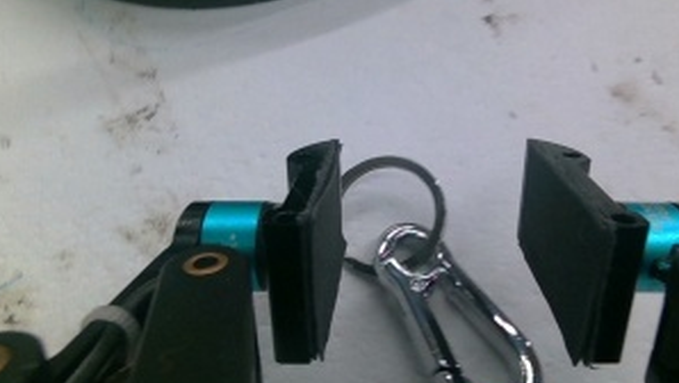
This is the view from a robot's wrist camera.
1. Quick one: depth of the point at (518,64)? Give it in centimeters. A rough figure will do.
About 16 cm.
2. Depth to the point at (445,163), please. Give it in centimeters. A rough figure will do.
Close to 14 cm.
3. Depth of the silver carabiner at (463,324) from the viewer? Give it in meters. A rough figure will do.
0.11 m or so.
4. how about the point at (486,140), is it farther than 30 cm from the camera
no
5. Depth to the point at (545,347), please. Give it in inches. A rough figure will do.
About 4 in.
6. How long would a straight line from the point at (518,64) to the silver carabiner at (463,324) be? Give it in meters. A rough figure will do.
My estimate is 0.09 m.
